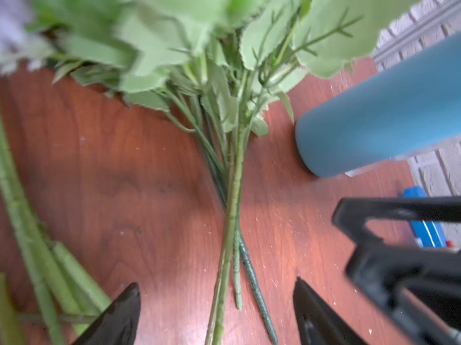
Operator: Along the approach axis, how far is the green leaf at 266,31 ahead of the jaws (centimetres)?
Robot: Approximately 7.4 cm.
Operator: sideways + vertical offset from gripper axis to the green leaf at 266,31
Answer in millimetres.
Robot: It's 29 mm to the right and 109 mm up.
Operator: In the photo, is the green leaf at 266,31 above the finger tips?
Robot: Yes.
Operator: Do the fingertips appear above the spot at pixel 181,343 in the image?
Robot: Yes.
